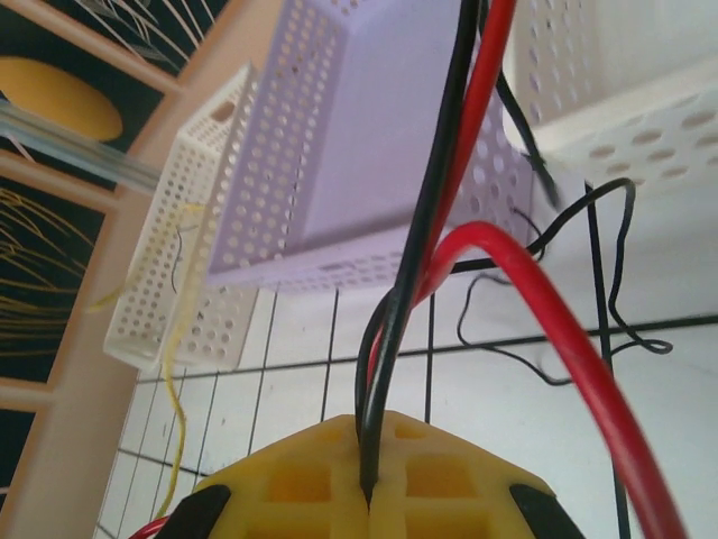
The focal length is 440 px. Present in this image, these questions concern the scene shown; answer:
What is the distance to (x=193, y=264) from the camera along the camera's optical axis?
41.9cm

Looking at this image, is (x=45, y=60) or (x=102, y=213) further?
(x=102, y=213)

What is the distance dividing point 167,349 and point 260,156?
19.4 cm

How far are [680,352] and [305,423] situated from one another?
24.8cm

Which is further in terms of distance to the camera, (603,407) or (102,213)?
(102,213)

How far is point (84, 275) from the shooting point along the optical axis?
76.0 cm

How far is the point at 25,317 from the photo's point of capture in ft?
2.275

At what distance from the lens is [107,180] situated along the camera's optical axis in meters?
0.821

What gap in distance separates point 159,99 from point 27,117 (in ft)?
0.824

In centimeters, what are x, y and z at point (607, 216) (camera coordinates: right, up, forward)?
(11.8, 2.8, 21.0)

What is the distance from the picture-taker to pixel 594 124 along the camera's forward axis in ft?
0.449

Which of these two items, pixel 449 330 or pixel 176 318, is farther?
pixel 176 318

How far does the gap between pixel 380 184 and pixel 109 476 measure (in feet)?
2.060

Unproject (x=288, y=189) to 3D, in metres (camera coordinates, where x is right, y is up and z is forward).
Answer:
(-0.066, 0.080, 0.420)

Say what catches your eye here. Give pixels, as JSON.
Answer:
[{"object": "red cable", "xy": [561, 326]}, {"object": "black cable", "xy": [432, 213]}]

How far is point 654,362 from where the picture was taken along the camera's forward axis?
0.579 ft

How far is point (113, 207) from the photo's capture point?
818 millimetres

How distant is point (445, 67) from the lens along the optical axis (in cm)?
33.8
